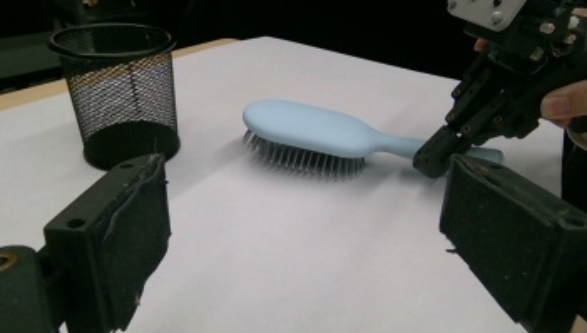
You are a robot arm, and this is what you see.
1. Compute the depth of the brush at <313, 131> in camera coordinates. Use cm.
30.3 centimeters from the camera.
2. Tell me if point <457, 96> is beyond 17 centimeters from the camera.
Yes.
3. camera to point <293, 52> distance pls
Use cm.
About 62.7 centimeters from the camera.
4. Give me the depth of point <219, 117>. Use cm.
Approximately 39.5 centimeters.
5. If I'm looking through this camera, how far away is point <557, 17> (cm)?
It's roughly 22.3 centimeters from the lens.
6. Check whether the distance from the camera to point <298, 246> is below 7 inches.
No.
